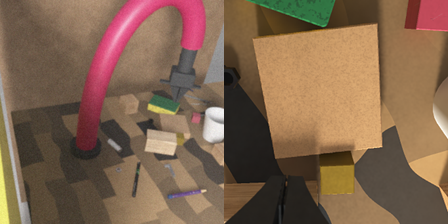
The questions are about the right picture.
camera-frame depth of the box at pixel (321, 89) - 0.193 m
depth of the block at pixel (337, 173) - 0.209 m
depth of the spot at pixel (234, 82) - 0.197 m
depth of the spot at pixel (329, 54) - 0.185 m
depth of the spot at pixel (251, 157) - 0.229 m
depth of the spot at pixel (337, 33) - 0.181 m
